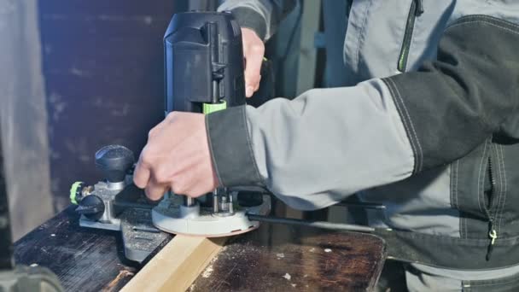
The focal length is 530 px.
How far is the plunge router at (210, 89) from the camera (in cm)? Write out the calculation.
Edges: (205, 11), (205, 236)
Real size ≈ 38.9 cm
Size in the image = 236 - 11 = 225 px
Distance from the camera = focal length * real size / size in the image = 530 * 38.9 / 225 = 91.6 cm
